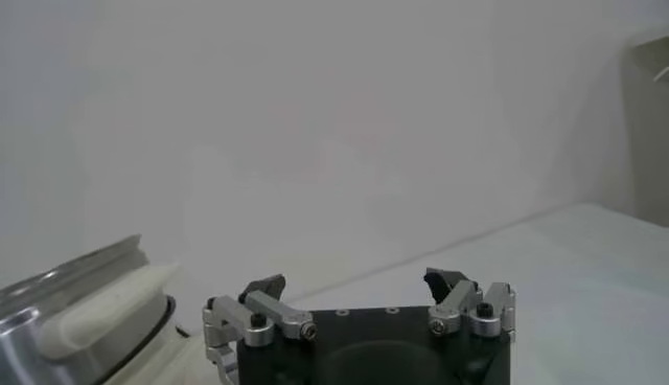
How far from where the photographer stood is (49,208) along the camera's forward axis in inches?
23.55

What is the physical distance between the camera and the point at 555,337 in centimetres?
27.3

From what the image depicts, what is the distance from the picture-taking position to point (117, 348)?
24.5cm

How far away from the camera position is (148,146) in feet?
1.841

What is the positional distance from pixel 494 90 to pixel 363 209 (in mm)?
264

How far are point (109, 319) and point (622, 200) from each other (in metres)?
0.668

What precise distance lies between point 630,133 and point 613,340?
40.0 cm

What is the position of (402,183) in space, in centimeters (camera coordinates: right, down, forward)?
(10.3, -2.4, 54.0)

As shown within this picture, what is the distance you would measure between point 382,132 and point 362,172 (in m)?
0.068

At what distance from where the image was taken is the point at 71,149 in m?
0.574

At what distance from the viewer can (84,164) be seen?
57.7 centimetres

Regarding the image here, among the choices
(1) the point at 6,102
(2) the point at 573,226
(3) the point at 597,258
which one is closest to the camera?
(3) the point at 597,258

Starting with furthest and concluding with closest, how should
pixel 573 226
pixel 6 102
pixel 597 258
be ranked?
pixel 6 102 → pixel 573 226 → pixel 597 258

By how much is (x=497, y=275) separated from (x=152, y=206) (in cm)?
53.8

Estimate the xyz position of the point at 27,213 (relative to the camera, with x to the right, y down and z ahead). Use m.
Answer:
(-0.549, 0.026, 0.604)

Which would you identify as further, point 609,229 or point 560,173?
point 560,173

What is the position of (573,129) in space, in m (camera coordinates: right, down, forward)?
(0.351, -0.104, 0.507)

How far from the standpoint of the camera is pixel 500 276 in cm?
40.8

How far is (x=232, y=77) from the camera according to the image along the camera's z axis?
0.529m

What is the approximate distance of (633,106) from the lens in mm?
494

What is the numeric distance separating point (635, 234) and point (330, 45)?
0.451m
